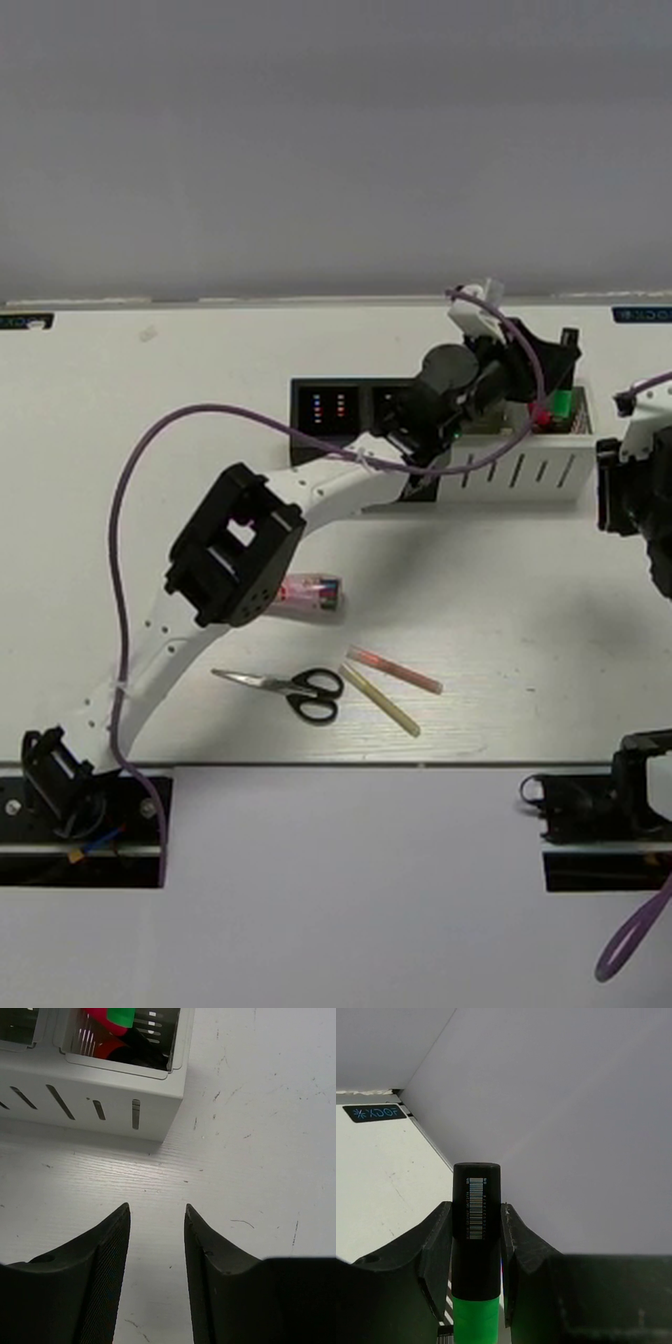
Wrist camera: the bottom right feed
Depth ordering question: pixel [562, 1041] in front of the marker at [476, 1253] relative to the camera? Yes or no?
No
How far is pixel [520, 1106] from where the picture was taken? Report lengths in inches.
From where the picture was taken, pixel [520, 1106] is about 18.0 inches away.
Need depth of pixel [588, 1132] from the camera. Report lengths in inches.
The camera's distance to pixel [588, 1132] comes out to 16.7 inches.
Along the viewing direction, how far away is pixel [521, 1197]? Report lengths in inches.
Along the camera's viewing axis, pixel [521, 1197] is 19.5 inches out.
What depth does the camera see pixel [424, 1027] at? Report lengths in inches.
Relative to the camera, pixel [424, 1027] sits at a depth of 17.4 inches.
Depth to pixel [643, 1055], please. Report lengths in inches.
Looking through the camera, pixel [643, 1055] is about 14.7 inches away.
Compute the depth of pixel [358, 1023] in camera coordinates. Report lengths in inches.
Pixel [358, 1023] appears at a camera distance of 13.7 inches.
